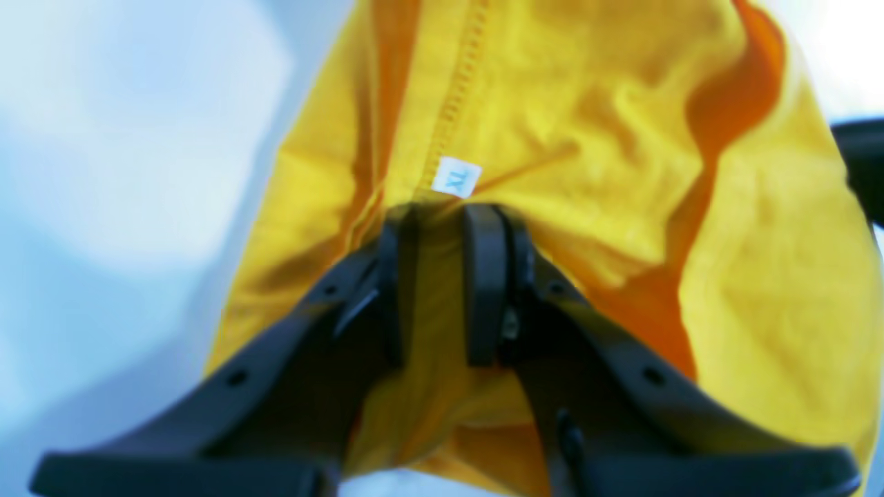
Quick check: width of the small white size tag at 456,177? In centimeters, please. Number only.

1.2

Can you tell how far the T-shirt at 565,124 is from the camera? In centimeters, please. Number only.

11.9

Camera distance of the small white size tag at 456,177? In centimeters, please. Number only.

11.0

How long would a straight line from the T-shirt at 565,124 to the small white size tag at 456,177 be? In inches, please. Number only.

1.6

